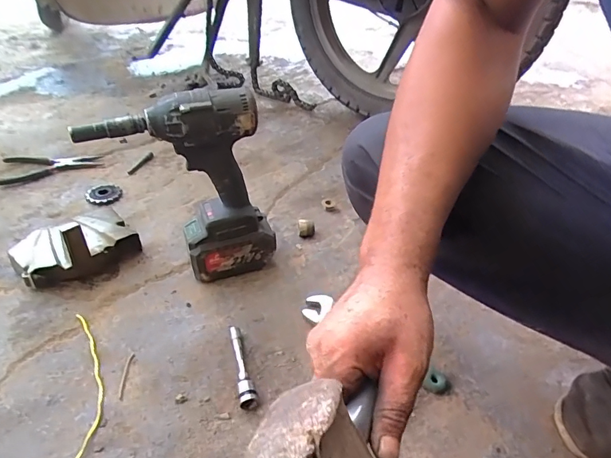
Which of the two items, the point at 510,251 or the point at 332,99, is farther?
the point at 332,99

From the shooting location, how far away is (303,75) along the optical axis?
135.4 cm

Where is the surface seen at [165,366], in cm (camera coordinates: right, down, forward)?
(-16.7, 16.4, 51.9)

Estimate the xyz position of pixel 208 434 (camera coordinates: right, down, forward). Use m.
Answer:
(-0.103, 0.217, 0.458)

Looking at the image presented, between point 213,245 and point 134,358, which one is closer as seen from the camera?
point 134,358

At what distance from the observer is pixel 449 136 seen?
13.92 inches

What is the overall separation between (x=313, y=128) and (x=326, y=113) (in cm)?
9.6

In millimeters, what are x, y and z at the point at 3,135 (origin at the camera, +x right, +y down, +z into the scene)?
(-678, -209, 976)

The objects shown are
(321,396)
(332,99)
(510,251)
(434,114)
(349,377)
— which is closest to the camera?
(321,396)

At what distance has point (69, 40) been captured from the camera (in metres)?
1.528

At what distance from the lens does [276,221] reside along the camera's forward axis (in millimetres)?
747

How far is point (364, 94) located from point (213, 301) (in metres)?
0.703

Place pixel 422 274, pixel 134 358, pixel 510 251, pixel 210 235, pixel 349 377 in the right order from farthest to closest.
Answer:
pixel 210 235 > pixel 134 358 > pixel 510 251 > pixel 422 274 > pixel 349 377

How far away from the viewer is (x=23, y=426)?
0.459 meters

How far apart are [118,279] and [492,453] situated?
52.8 cm

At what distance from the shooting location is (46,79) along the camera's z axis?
125.7 cm

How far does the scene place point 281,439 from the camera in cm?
22.9

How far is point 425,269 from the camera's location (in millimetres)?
322

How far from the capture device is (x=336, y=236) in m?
0.715

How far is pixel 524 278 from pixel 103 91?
48.16 inches

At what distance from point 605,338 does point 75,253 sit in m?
0.646

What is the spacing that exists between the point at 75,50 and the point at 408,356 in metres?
1.608

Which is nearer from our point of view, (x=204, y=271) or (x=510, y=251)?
(x=510, y=251)
